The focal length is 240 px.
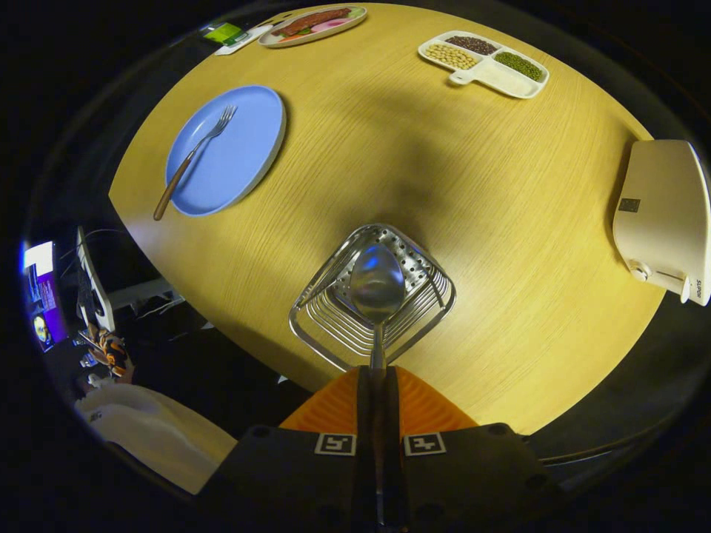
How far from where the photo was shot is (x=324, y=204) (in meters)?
0.23

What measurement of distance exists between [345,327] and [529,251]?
0.698ft

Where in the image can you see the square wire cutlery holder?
[416, 269]

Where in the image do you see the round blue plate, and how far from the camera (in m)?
(227, 148), 0.245 m

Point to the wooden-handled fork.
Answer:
(186, 162)

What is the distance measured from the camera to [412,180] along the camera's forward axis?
21.4 cm

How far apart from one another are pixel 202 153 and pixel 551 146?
437 millimetres

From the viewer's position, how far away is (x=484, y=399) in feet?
0.76

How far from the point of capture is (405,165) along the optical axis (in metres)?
0.21

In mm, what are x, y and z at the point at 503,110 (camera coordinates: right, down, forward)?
(155, -204, 176)

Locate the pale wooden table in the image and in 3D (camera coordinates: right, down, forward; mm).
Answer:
[509, 207], at (148, -69, 197)

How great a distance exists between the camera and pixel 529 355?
21.3 cm

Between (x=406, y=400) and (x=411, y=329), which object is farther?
(x=411, y=329)

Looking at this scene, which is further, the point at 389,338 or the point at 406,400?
the point at 389,338

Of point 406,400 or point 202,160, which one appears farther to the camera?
point 202,160

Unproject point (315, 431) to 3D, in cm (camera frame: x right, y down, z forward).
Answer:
(-1.8, 7.4, 7.3)

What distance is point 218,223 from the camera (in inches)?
10.46

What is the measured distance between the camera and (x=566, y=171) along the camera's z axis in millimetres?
171

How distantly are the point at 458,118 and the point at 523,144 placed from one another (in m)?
0.08

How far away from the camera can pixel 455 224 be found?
8.36 inches

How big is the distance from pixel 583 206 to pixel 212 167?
0.45 m
